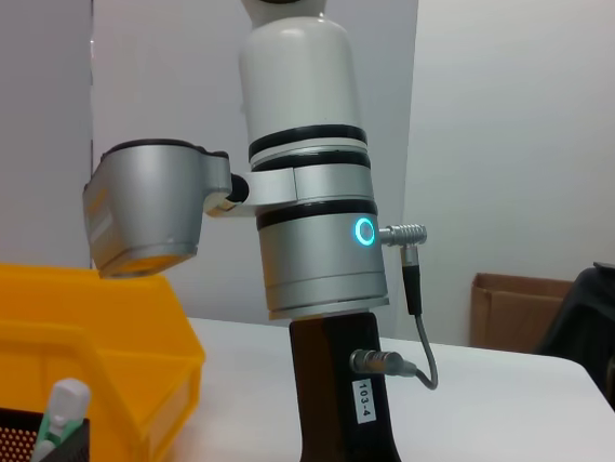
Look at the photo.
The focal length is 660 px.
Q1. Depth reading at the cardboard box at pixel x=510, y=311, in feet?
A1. 8 ft

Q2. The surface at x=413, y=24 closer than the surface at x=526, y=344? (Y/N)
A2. Y

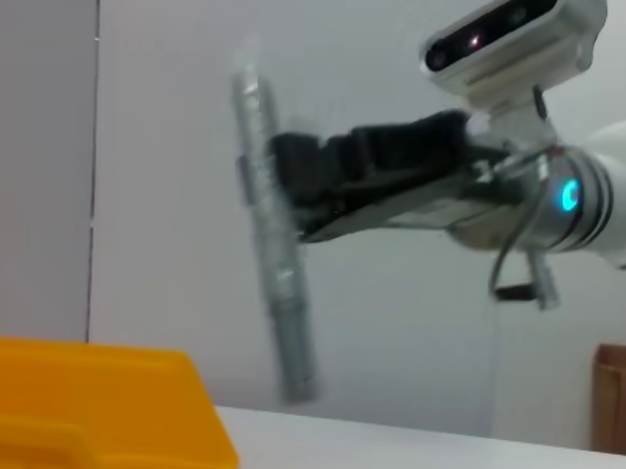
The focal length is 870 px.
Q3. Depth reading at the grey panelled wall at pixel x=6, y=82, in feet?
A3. 2 ft

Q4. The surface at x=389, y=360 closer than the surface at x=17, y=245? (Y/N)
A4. N

